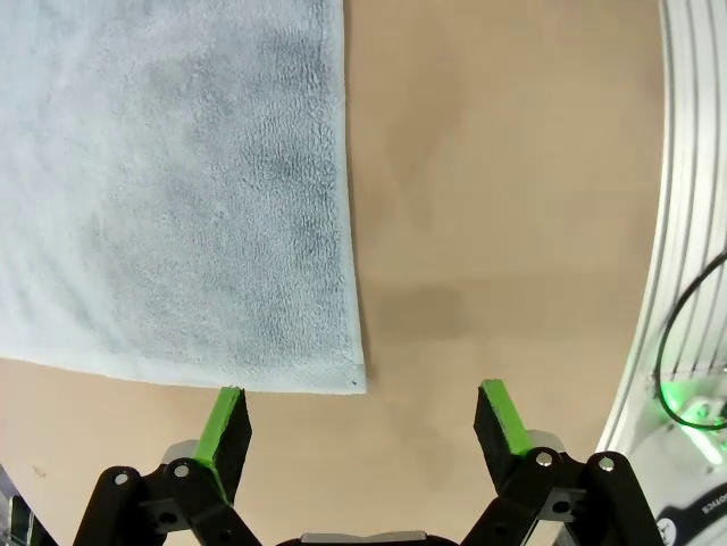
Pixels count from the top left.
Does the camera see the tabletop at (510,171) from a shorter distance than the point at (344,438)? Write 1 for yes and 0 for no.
1
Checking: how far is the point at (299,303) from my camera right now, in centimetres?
19.6 cm.
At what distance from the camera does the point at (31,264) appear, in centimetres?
20.5 cm.
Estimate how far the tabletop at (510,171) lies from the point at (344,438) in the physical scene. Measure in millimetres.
167 mm.
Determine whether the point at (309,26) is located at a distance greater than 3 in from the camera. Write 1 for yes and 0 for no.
1
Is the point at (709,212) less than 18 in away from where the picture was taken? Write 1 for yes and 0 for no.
1
